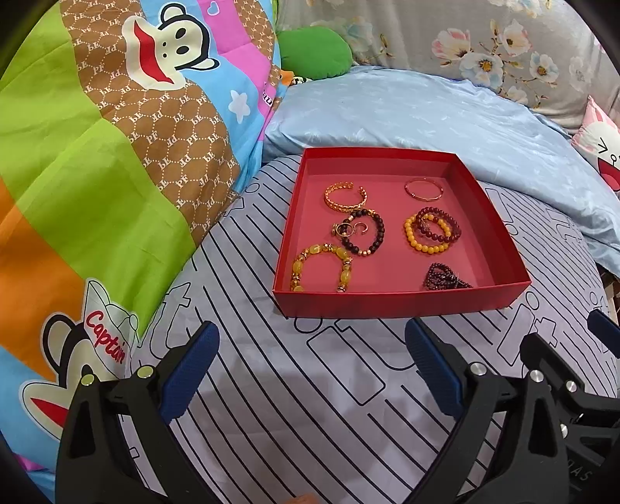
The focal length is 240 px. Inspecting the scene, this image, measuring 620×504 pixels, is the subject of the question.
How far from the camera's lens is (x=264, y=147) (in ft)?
1.410

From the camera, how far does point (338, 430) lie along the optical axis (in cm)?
15.0

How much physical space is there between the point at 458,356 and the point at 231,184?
356mm

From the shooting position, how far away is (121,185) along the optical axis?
20.2 centimetres

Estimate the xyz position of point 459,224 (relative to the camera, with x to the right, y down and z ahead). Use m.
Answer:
(0.198, -0.037, 0.268)

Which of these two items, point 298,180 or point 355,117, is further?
point 355,117

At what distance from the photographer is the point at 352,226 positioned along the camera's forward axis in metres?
0.274

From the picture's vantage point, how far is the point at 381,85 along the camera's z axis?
2.078 feet

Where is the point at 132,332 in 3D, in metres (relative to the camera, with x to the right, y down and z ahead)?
(-0.213, 0.097, 0.216)

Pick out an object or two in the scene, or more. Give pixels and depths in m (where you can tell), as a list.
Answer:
- gold chain cuff (344,196)
- thin rose-gold bangle (423,189)
- colourful cartoon quilt (97,175)
- chunky amber bracelet (321,267)
- light blue pillow (426,116): 0.436 m
- shallow red box (395,304): 0.183 m

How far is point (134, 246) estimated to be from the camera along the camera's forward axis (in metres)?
0.223

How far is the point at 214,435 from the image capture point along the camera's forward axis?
0.149 meters

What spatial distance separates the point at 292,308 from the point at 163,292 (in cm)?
16.8

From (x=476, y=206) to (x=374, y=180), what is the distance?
6.20 inches

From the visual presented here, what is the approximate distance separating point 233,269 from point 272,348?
104mm

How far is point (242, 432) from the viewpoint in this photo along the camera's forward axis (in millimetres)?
152

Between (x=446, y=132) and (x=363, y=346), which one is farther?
(x=446, y=132)

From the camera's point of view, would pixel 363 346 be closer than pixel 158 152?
Yes
